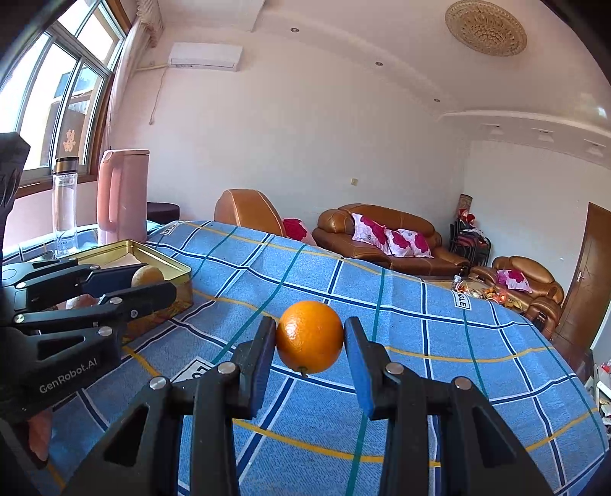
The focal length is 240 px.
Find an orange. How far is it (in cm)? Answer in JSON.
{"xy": [309, 335], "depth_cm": 10.7}
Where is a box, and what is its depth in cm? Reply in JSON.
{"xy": [168, 263], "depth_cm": 30.1}
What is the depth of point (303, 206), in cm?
272.6
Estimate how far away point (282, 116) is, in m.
2.237
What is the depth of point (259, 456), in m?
0.126
